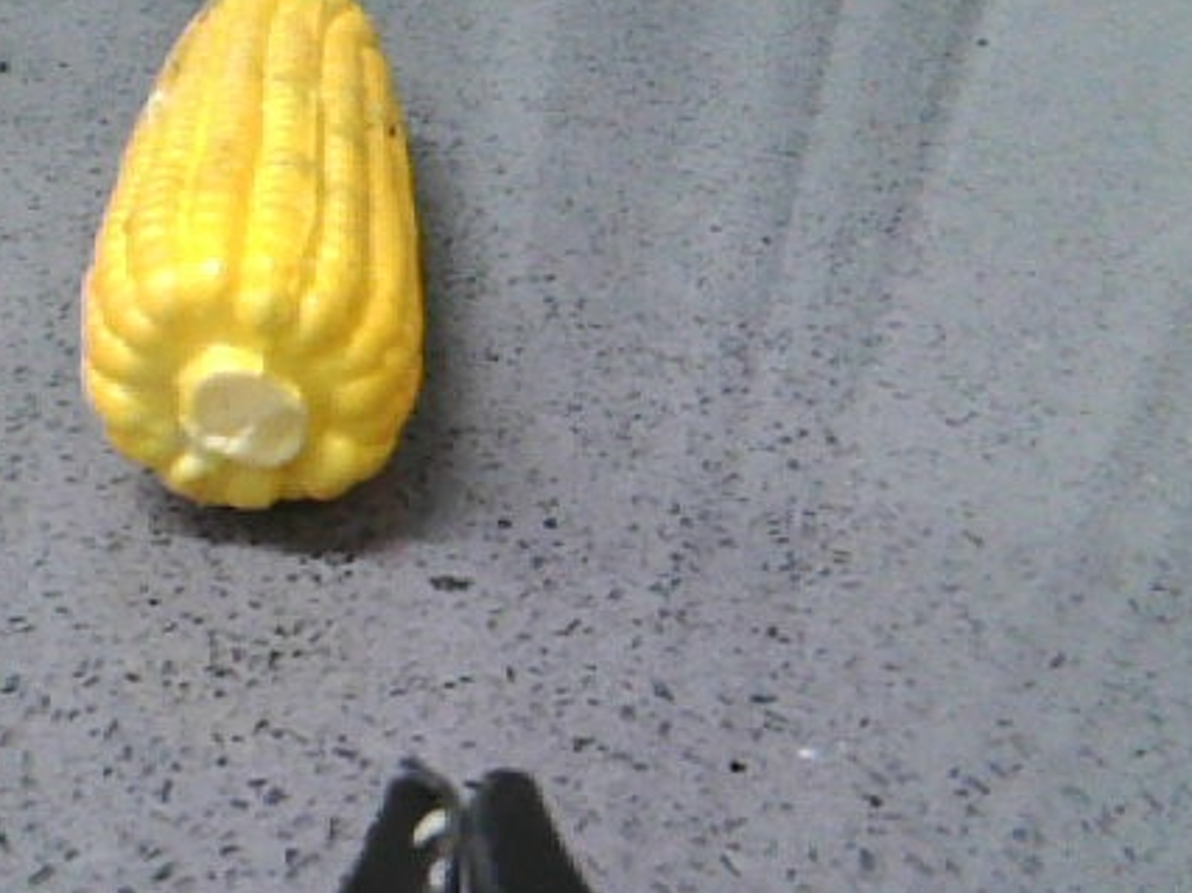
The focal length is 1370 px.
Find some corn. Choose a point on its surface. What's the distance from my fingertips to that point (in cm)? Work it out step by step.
Where the fingertips would meet: pixel (472, 869), depth ≈ 11.7 cm
Corn: pixel (250, 370), depth ≈ 18.4 cm
Forward = object depth - fingertip depth = 18.4 - 11.7 = 6.7 cm
Right of the fingertips ≈ -2.9 cm
Down from the fingertips ≈ -4.9 cm
Distance = √(forward² + right² + down²) = √(6.7² + (-2.9)² + (-4.9)²) = 8.8 cm
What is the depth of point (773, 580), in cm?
21.3
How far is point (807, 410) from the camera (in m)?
0.25
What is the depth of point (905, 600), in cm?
21.3
